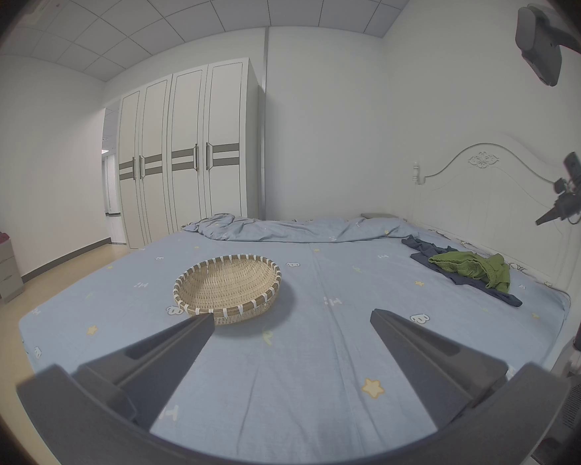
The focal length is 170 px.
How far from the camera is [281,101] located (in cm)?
162.2

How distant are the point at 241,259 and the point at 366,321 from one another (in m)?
0.399

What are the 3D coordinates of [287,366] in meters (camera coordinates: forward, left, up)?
(0.249, 0.006, -0.230)

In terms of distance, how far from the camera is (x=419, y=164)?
1.249 metres

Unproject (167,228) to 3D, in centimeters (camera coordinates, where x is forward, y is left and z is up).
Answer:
(147.0, 120.4, 4.3)

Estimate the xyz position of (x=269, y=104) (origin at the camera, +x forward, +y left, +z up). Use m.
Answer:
(1.629, 0.234, 1.423)

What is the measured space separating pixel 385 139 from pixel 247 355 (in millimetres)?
2270

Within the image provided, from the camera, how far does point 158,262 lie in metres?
0.617

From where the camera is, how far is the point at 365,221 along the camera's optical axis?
110.1cm

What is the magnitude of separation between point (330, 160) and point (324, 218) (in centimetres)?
93.2

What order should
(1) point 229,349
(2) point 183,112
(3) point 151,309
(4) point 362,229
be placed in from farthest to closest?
1. (2) point 183,112
2. (4) point 362,229
3. (3) point 151,309
4. (1) point 229,349

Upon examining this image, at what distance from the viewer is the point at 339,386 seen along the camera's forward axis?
0.680 ft

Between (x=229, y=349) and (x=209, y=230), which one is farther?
(x=209, y=230)

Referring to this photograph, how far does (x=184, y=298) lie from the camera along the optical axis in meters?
0.357

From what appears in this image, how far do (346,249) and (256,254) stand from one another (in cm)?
42.7

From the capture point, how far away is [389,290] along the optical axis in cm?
46.1

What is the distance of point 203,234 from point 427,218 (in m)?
1.693

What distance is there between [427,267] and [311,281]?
1.653 ft

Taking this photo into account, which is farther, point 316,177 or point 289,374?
point 316,177

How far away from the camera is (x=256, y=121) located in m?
1.607

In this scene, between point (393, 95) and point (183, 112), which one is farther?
point (393, 95)

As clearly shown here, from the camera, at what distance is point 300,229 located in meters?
0.986

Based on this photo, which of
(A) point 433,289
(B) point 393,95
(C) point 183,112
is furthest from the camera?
(B) point 393,95
